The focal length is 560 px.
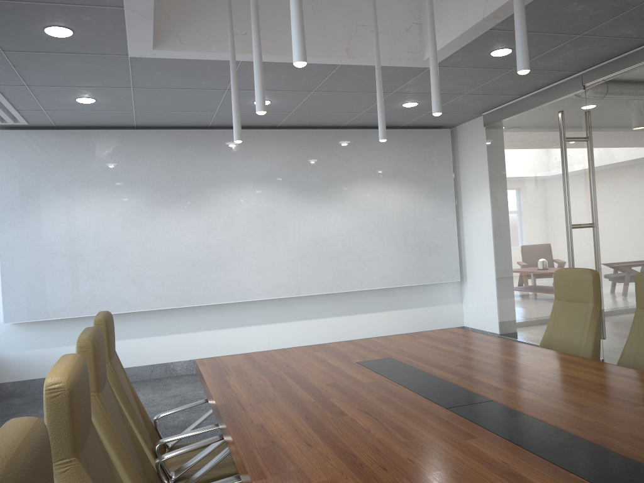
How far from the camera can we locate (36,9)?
154 inches

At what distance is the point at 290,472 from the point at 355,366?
1708 millimetres

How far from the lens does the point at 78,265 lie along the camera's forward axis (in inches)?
289

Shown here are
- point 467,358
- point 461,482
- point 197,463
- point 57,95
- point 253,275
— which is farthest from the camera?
point 253,275

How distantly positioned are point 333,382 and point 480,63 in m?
4.03

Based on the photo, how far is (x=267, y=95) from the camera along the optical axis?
6551 mm

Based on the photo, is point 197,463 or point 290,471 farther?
point 197,463

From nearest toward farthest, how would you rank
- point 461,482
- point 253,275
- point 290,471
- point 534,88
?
1. point 461,482
2. point 290,471
3. point 534,88
4. point 253,275

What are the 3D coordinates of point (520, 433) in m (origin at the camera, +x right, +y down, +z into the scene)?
(0.81, 0.79, 2.29)

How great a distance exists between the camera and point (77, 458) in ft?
5.39

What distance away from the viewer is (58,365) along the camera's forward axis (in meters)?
1.73

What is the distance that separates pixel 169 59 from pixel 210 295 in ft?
12.0

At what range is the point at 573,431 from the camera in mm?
2278

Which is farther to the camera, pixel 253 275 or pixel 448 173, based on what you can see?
pixel 448 173

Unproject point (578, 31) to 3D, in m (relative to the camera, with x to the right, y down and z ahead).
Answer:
(2.34, -1.91, 5.09)

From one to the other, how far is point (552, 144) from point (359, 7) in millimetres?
3169

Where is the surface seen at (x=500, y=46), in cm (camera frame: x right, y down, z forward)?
(171, -187, 536)

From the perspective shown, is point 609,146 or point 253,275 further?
point 253,275

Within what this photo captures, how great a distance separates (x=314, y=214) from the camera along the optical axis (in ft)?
27.3

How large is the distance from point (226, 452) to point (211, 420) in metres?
2.84

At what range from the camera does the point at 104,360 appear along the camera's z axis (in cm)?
259

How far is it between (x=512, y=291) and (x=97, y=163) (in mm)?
5993

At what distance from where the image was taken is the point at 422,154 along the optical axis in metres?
8.91
